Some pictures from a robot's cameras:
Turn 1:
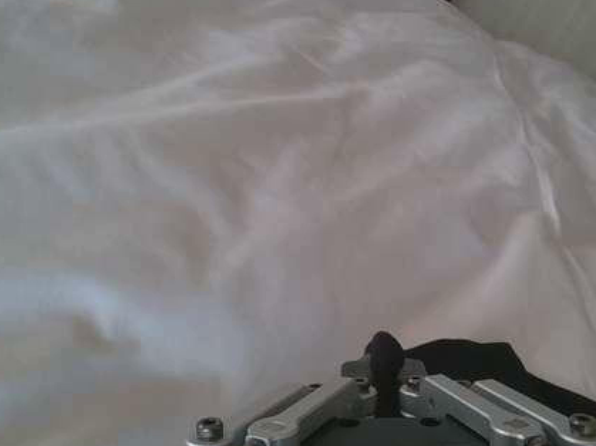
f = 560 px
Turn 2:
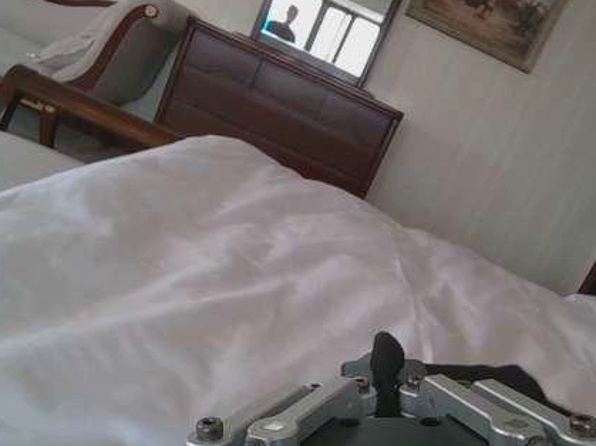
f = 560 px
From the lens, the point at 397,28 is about 3211 millimeters away.
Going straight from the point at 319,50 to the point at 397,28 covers 465 millimeters.
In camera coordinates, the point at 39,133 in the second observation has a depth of 2705 millimeters.
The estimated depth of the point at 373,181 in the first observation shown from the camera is 363 millimeters.
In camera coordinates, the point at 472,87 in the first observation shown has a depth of 640 millimeters.
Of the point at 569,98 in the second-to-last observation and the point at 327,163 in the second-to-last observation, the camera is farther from the point at 569,98 in the second-to-last observation.
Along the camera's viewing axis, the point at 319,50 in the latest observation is 3242 millimeters out.
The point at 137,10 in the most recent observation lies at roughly 2580 millimeters from the camera.
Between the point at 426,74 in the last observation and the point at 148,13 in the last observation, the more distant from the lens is the point at 426,74 in the last observation.
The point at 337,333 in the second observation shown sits 600 millimeters from the camera.
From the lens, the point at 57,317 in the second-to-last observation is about 194 millimeters away.
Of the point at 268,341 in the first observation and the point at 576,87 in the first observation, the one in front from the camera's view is the point at 268,341 in the first observation.
